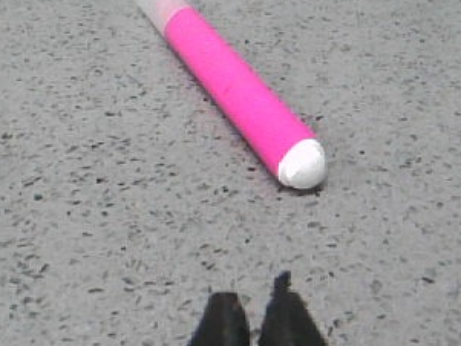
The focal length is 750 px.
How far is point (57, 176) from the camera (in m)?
0.217
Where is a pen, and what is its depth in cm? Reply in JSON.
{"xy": [279, 138], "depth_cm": 21.0}
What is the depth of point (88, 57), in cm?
27.5
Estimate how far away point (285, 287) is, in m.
0.170
